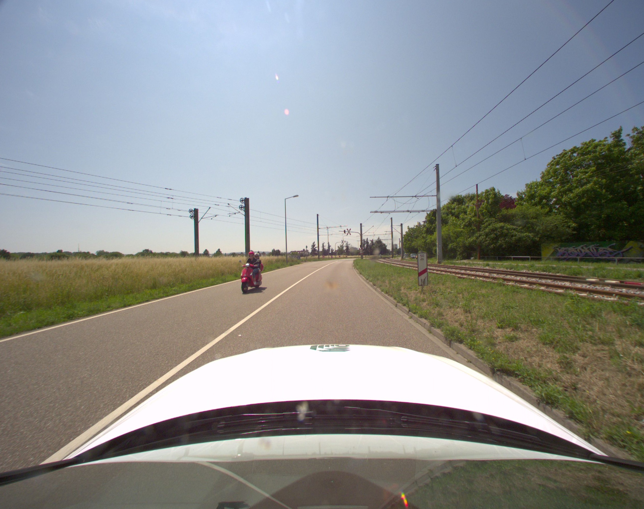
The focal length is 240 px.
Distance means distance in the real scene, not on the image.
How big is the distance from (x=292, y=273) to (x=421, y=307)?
1394 centimetres

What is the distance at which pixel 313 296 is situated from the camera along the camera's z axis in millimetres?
8729

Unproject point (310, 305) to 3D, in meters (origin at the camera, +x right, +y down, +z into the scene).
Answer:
(-0.48, 1.52, 7.13)

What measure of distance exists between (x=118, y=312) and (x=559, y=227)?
130 ft

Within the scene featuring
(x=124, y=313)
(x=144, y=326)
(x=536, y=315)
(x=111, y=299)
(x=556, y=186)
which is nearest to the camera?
(x=536, y=315)

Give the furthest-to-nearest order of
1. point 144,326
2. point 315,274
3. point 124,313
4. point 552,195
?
point 552,195 → point 315,274 → point 124,313 → point 144,326

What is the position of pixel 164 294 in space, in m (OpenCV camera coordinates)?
(-6.13, 1.54, 9.10)

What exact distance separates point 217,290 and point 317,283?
456 centimetres

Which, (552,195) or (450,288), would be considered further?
(552,195)

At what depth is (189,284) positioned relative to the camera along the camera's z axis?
11.5 meters

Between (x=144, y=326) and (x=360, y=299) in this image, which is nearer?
(x=144, y=326)

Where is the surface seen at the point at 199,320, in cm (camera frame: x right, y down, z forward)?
(-299, 156, 566)

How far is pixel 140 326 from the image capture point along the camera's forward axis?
16.8 ft

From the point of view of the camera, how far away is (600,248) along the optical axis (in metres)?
26.2

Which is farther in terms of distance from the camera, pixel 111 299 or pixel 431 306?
pixel 111 299

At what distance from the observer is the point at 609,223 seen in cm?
2654

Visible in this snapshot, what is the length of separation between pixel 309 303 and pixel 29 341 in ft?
18.9

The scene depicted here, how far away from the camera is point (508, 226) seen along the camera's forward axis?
28.2 meters

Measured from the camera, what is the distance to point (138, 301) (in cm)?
779

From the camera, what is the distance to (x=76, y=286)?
24.8ft

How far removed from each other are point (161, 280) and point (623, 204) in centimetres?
4223

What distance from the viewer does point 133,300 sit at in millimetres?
7722

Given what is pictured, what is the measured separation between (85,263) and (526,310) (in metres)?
18.7
